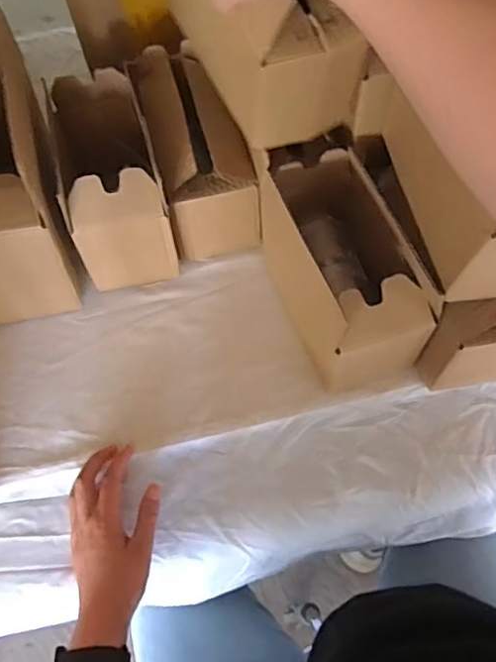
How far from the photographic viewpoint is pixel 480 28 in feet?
0.74

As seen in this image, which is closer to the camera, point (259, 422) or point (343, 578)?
point (259, 422)

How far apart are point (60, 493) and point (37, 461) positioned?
0.04 meters

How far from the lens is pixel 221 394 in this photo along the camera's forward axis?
57.6 cm

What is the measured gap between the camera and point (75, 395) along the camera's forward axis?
57.2 centimetres

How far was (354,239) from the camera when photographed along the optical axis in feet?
1.93

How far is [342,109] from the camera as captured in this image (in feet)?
1.51

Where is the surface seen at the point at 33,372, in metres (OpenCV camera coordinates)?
(-0.226, 0.042, 0.577)

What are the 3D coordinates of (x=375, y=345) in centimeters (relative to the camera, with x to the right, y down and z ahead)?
(11.3, 1.2, 50.0)

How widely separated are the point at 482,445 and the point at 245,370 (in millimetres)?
247

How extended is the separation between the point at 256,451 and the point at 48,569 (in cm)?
22.1

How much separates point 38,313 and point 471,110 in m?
0.49

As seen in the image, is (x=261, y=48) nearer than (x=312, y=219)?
Yes

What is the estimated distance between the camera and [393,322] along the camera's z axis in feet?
1.59

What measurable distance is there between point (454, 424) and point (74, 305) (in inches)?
16.52

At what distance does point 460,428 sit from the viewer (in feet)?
1.88

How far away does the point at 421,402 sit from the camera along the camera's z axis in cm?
57.5

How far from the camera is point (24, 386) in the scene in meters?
0.57

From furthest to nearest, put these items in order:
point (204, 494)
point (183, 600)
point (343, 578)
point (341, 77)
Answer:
point (343, 578), point (183, 600), point (204, 494), point (341, 77)

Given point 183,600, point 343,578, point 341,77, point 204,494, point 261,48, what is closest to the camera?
point 261,48

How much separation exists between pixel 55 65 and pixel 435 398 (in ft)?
2.25

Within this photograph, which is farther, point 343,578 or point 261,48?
point 343,578

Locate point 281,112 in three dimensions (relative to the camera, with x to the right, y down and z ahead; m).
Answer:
(0.027, -0.177, 0.441)
